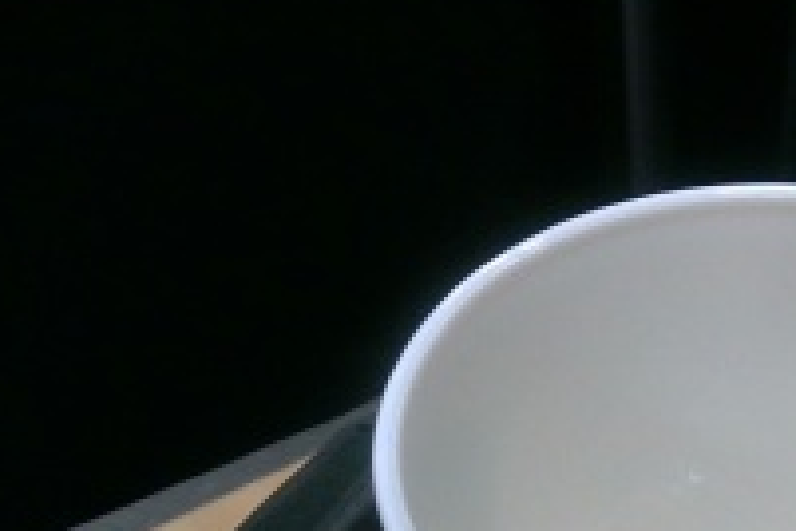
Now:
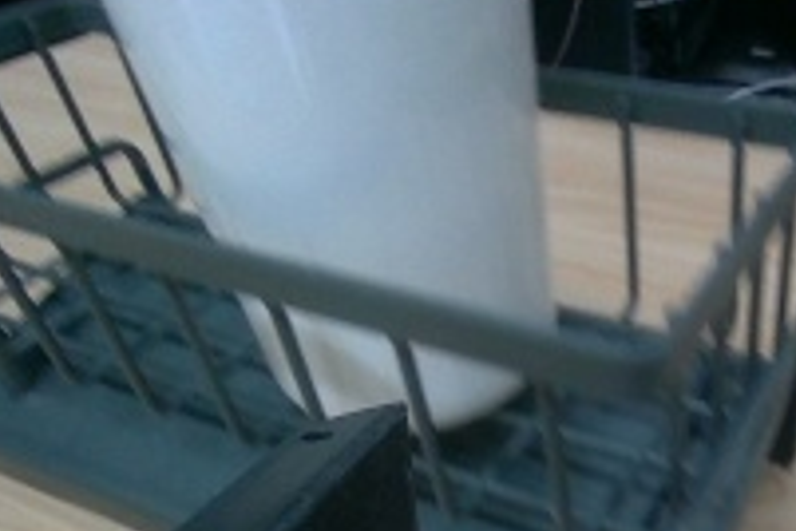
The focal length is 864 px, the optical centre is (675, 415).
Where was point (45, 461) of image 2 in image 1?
out of view
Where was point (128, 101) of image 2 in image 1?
hidden
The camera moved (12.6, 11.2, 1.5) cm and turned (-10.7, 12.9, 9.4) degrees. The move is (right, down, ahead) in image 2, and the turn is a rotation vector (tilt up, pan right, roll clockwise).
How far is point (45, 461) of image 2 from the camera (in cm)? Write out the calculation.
Same point in image 1: out of view, so can't triangulate
Depth by eye ~ 22.9 cm
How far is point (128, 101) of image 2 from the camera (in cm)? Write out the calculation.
Same point in image 1: hidden, so can't triangulate
Depth by eye ~ 45.9 cm
